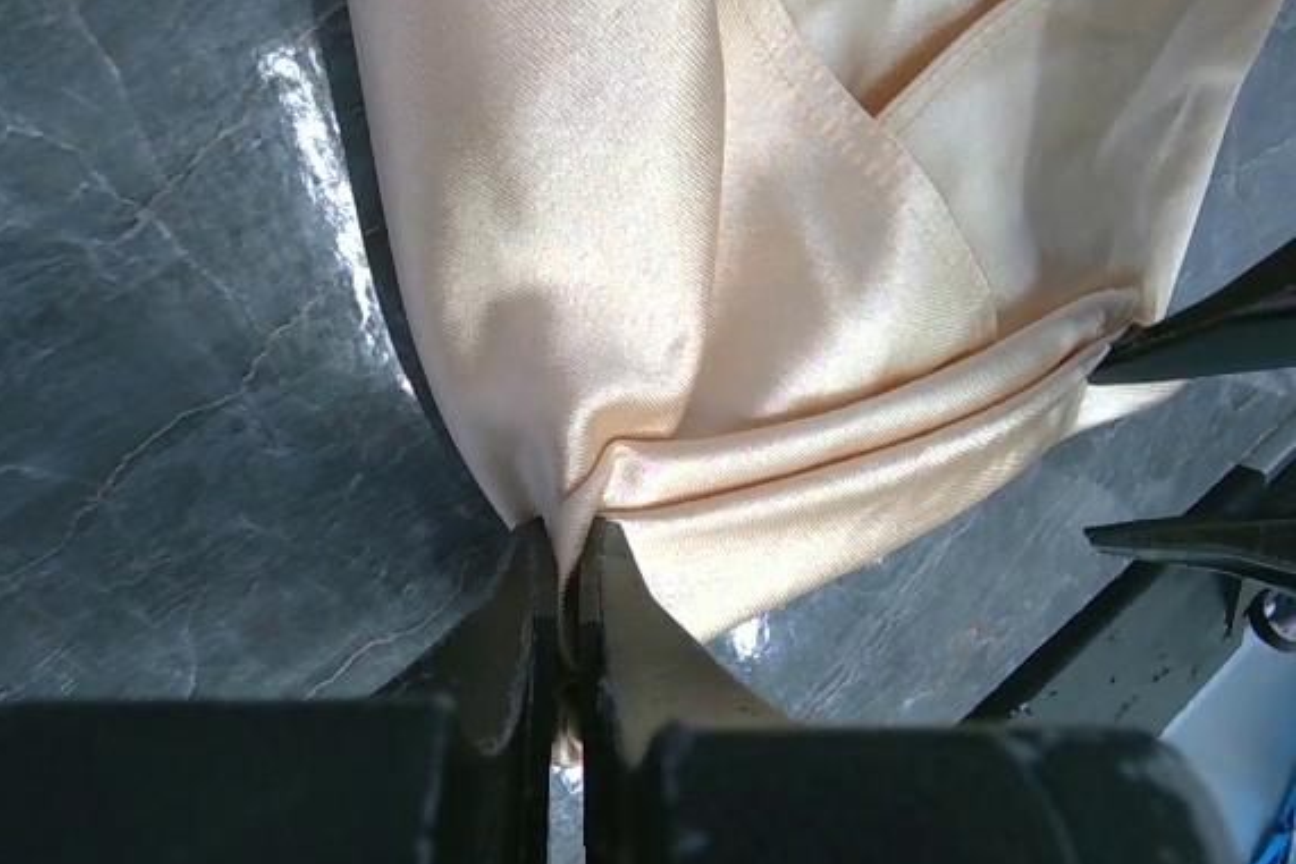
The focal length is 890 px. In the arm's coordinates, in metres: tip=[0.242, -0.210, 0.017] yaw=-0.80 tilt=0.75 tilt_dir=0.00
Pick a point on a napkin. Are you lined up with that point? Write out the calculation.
Napkin: pixel (752, 227)
Going straight down, the gripper lands at: (538, 518)
Gap right in the image ≈ 0.043 m
Gap up in the image ≈ 0.047 m
Image right, in the arm's axes = (cos(yaw), sin(yaw)) = (cos(-0.80), sin(-0.80)) = (0.697, -0.717)
Image up, in the arm's axes = (-sin(yaw), cos(yaw)) = (0.717, 0.697)
Move = gap right · image right + gap up · image up = 0.043 · (0.697, -0.717) + 0.047 · (0.717, 0.697) = (0.064, 0.002) m
Goal = tip + move = (0.242, -0.210) + (0.064, 0.002) = (0.306, -0.208) m
Length of the move = √(0.064² + 0.002²) = 0.064 m
Lined up (within 0.02 m)? 0.064 ≥ 0.02, so no
